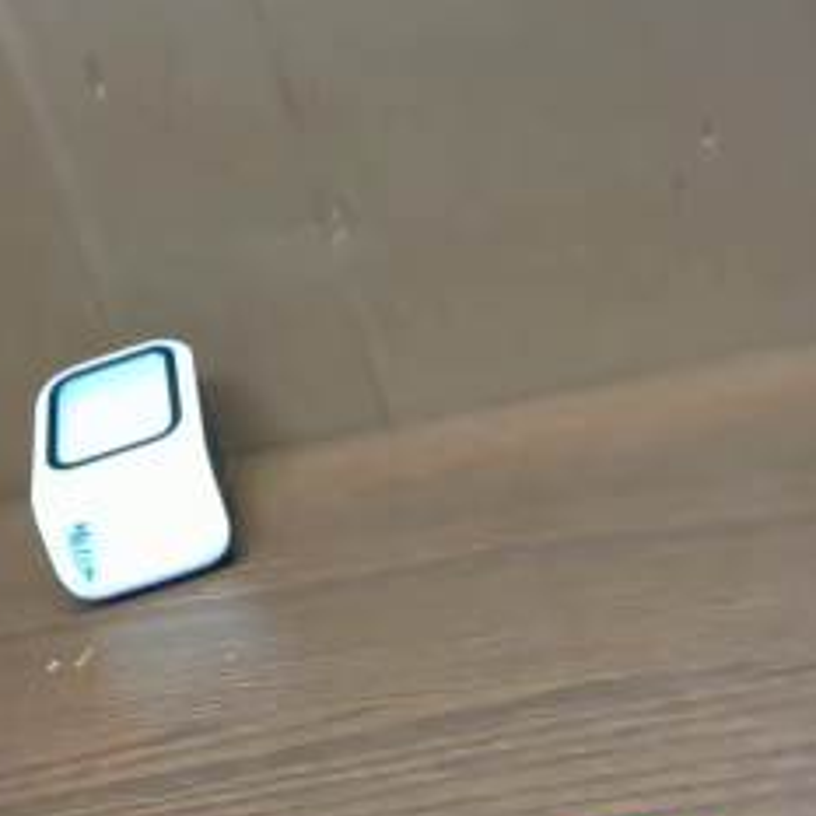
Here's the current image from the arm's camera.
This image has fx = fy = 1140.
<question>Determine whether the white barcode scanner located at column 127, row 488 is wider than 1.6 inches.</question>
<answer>Yes.</answer>
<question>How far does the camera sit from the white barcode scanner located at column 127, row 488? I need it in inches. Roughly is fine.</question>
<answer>Around 21 inches.</answer>
